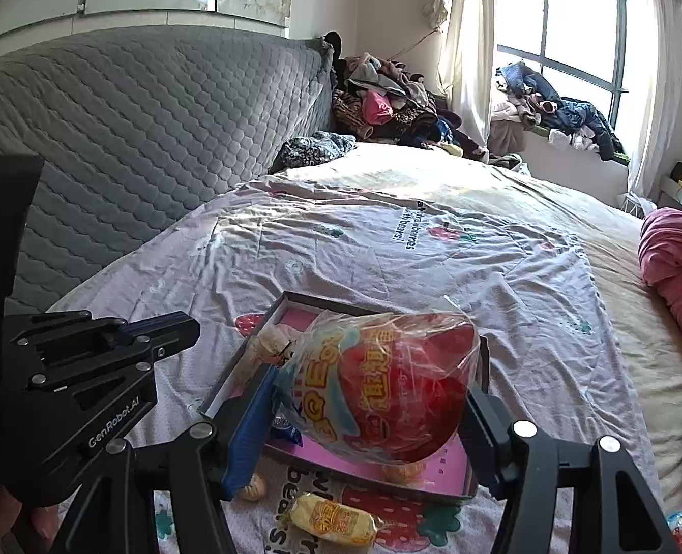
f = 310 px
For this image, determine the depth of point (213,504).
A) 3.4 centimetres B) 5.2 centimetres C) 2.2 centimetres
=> B)
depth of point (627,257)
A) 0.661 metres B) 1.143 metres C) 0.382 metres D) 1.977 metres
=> A)
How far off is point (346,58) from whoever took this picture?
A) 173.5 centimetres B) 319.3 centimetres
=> A)
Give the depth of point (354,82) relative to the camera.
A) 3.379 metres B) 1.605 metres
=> B)
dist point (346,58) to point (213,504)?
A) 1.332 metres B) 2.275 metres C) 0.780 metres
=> B)
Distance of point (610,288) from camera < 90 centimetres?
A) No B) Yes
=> B)
